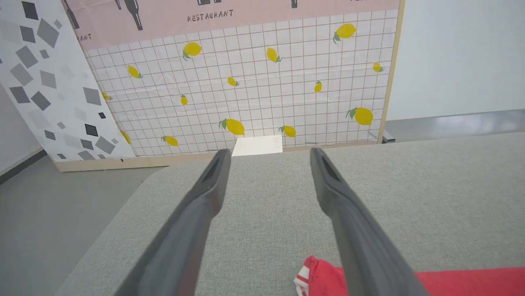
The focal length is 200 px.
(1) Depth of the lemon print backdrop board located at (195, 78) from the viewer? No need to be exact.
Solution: roughly 0.86 m
